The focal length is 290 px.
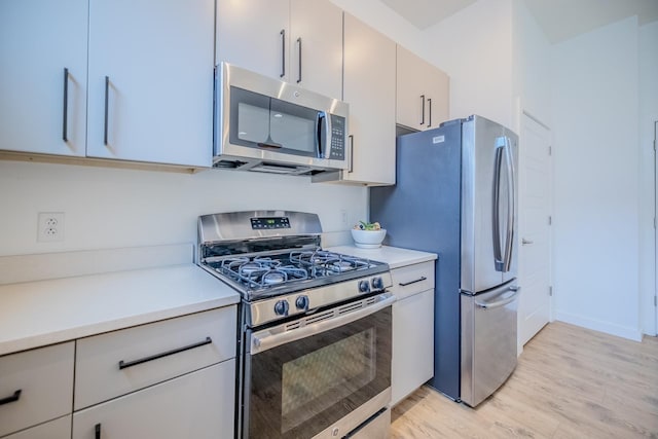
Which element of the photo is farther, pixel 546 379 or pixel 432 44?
pixel 432 44

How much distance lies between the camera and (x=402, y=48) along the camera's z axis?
212 cm

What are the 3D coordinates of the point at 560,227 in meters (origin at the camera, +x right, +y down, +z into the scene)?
(2.49, 0.09, 3.14)

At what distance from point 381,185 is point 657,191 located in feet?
8.90

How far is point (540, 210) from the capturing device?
2854 millimetres

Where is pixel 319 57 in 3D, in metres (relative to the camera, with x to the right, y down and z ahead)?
(-0.05, -0.90, 1.62)

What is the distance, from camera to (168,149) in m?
1.17

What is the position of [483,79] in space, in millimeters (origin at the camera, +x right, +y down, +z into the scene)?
(1263, -1141, 2387)

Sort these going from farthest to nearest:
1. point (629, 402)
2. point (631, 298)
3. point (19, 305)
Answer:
1. point (631, 298)
2. point (629, 402)
3. point (19, 305)

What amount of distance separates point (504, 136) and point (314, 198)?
1.32 m

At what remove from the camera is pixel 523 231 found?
8.22 feet

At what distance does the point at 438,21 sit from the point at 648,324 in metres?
3.53

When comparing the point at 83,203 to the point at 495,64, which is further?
the point at 495,64

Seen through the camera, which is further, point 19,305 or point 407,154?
point 407,154

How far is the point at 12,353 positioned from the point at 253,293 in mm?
577

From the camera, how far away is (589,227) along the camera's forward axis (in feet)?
9.73

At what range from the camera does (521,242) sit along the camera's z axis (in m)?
2.42

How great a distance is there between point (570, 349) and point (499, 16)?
281cm

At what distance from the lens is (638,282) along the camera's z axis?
2715 mm

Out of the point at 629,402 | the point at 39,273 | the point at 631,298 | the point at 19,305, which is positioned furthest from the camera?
the point at 631,298

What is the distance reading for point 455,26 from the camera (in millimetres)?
2590

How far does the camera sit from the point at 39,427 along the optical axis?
71 cm

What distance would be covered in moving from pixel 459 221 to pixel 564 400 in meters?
1.33
